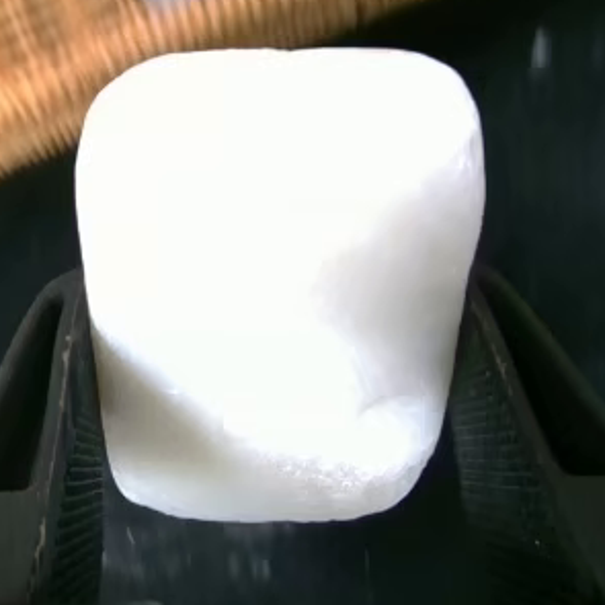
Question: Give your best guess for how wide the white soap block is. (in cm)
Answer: The breadth of the white soap block is about 5.6 cm.

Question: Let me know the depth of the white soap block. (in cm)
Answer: The white soap block lies at roughly 8.8 cm from the camera.

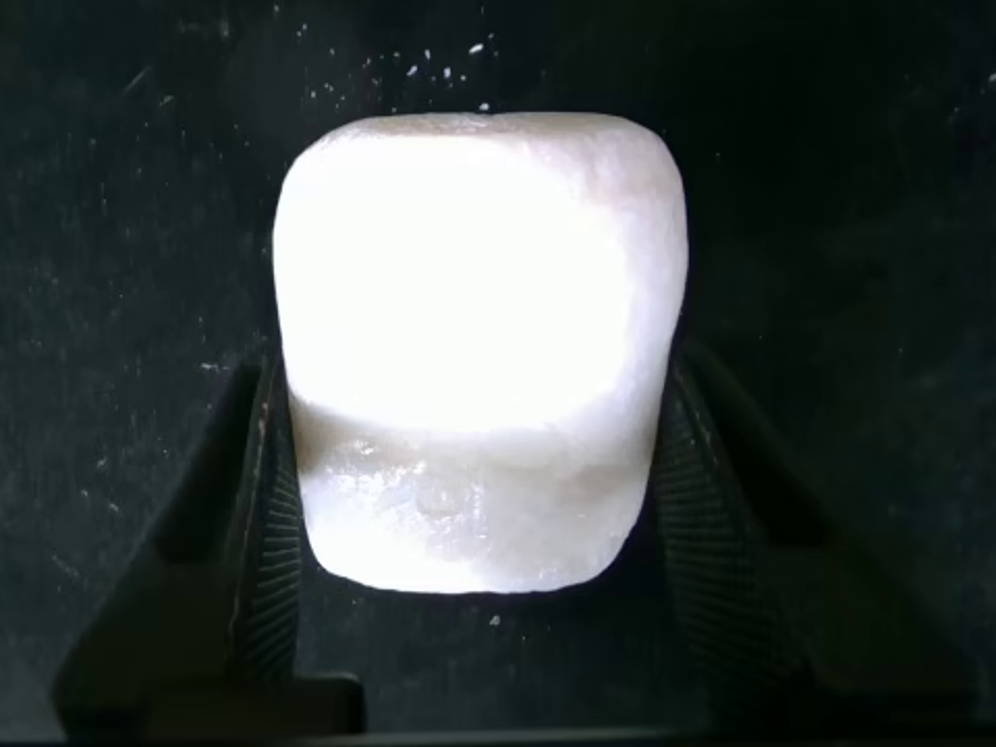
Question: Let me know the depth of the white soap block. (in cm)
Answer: The white soap block lies at roughly 9.4 cm from the camera.

